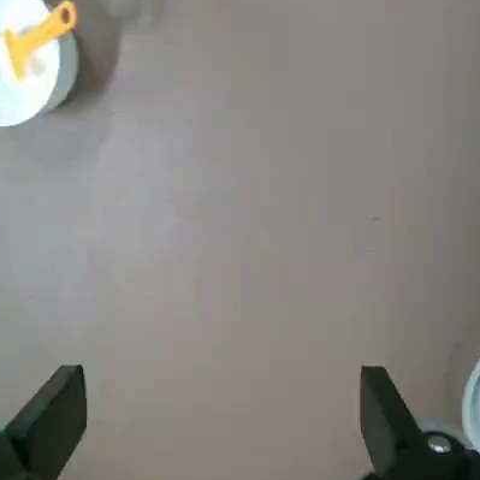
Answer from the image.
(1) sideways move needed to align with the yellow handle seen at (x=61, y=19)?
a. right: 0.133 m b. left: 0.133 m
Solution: b. left: 0.133 m
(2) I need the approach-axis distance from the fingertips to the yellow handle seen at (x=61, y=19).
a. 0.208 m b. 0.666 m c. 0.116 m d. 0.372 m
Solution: a. 0.208 m
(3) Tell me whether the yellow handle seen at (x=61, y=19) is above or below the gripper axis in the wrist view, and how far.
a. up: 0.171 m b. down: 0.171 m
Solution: a. up: 0.171 m
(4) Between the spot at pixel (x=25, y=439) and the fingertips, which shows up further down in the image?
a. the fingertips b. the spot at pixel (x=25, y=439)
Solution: b. the spot at pixel (x=25, y=439)
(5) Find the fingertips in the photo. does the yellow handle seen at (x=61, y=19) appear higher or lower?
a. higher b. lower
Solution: a. higher
